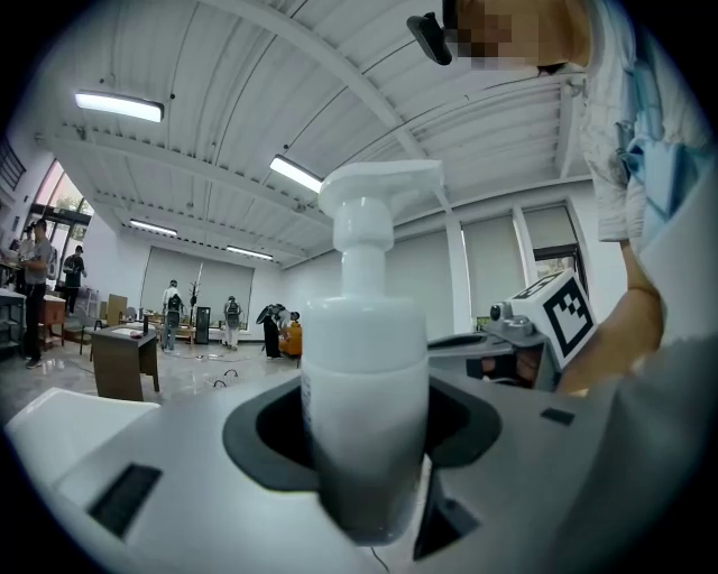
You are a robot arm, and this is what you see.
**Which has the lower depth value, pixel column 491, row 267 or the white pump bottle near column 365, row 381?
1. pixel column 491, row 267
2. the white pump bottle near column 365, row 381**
2. the white pump bottle near column 365, row 381

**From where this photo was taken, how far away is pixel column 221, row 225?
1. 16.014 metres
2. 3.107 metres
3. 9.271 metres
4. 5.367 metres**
2. 3.107 metres

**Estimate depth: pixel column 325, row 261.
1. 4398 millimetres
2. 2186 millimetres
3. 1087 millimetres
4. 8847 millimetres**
1. 4398 millimetres

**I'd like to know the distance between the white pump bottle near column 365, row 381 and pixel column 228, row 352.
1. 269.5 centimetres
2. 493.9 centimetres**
2. 493.9 centimetres

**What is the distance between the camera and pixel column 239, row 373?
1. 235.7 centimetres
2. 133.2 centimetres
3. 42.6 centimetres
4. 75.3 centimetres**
1. 235.7 centimetres

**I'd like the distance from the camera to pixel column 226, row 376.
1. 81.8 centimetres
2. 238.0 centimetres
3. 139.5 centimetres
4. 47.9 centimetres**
3. 139.5 centimetres

